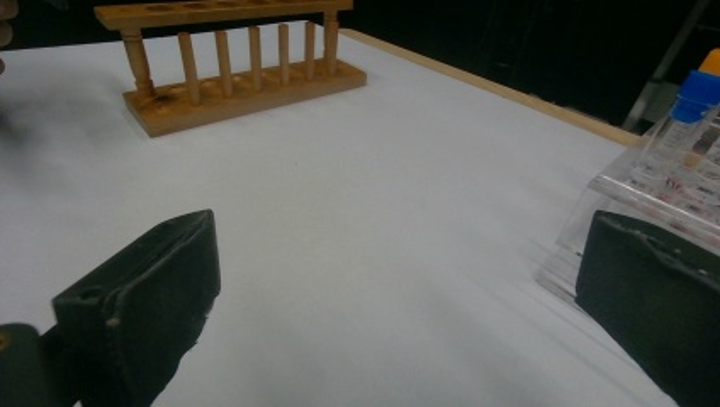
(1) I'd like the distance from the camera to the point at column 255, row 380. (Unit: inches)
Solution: 6.2 inches
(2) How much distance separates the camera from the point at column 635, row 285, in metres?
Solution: 0.072 metres
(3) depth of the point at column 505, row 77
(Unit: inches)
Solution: 64.4 inches
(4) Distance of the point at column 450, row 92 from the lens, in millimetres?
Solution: 443 millimetres
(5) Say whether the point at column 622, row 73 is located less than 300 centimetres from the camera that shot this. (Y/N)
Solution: Y
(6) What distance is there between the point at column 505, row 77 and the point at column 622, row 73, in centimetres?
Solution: 49.6 centimetres
